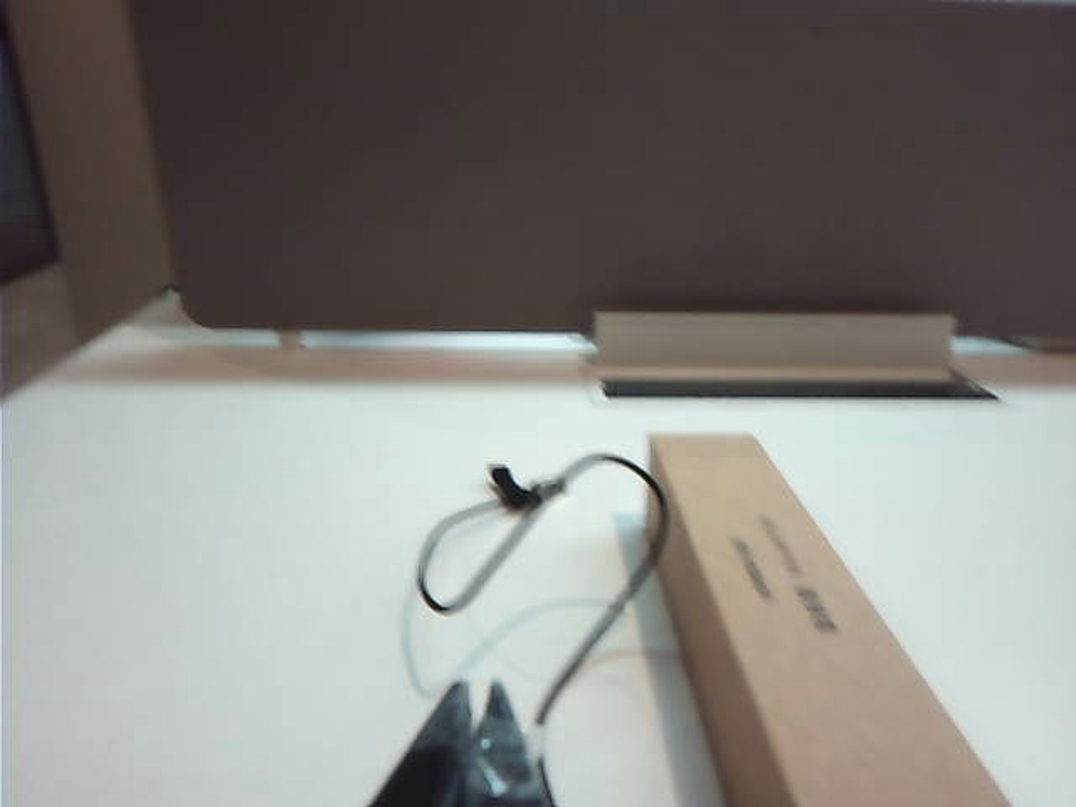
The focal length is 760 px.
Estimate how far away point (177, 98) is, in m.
0.709
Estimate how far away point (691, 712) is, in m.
0.347
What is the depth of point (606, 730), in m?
0.336
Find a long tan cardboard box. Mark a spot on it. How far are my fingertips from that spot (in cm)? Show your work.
Where the fingertips would meet: pixel (477, 711), depth ≈ 9.5 cm
Long tan cardboard box: pixel (819, 713), depth ≈ 25.9 cm
Forward = object depth - fingertip depth = 25.9 - 9.5 = 16.4 cm
Right of the fingertips ≈ 9.9 cm
Down from the fingertips ≈ 6.6 cm
Straight-line distance = √(forward² + right² + down²) = √(16.4² + 9.9² + 6.6²) = 20.3 cm
